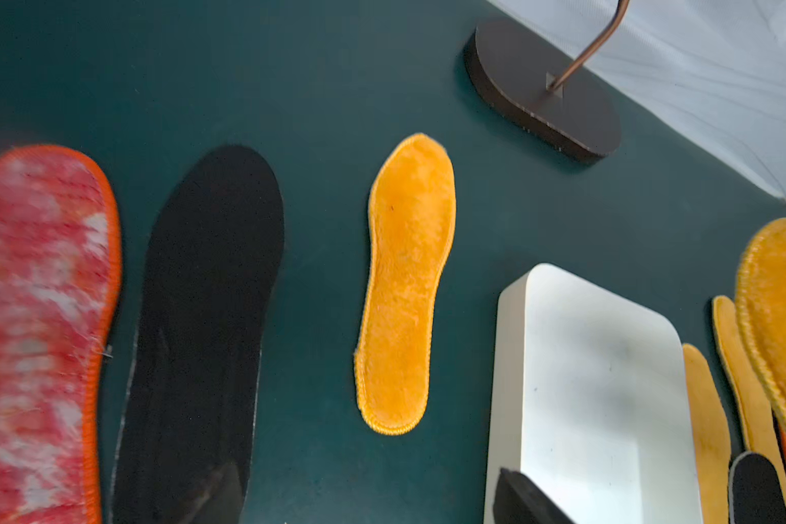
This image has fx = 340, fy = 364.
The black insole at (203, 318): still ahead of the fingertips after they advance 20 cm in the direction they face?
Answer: No
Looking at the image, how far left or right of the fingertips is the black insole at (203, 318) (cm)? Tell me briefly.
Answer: 10.1 cm to the left, approximately.
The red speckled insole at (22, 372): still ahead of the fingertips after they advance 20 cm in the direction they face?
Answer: No
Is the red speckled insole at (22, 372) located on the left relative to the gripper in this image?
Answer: Yes
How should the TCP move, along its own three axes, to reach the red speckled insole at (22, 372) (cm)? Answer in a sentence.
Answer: It's 17.4 cm to the left, 2.0 cm down and 7.5 cm forward in the gripper's frame.
